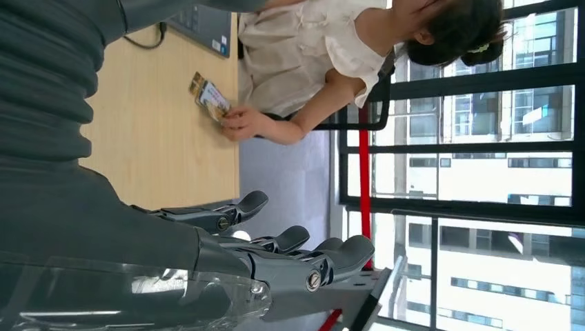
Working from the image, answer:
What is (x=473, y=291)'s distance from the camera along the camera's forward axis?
3148mm

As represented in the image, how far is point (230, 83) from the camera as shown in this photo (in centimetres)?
69.2

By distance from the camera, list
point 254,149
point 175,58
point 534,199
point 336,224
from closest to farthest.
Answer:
point 175,58 → point 254,149 → point 534,199 → point 336,224

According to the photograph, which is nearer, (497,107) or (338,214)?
(497,107)

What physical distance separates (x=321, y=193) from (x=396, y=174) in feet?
3.03

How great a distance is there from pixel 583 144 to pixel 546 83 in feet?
1.90

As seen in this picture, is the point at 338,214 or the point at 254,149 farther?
the point at 338,214

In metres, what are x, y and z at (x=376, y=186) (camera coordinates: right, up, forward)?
(1.007, -0.204, 3.534)

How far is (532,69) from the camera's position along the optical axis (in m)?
2.47

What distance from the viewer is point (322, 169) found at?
319.3cm

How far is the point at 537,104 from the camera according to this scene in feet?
8.45

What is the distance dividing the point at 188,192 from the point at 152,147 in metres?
0.12

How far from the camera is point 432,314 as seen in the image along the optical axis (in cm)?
337.7

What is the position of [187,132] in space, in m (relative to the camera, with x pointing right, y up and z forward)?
(-0.204, 0.073, 0.579)

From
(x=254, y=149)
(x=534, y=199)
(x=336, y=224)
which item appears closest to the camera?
(x=254, y=149)

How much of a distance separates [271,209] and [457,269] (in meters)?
2.32

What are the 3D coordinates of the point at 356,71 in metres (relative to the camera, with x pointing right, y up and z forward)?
(0.174, 0.264, 0.797)

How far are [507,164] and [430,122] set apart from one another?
805mm

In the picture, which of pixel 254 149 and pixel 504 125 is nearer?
pixel 254 149

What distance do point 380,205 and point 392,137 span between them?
80.2cm

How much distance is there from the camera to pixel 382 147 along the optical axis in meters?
3.42

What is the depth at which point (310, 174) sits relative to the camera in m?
2.92

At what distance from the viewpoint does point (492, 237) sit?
3011mm
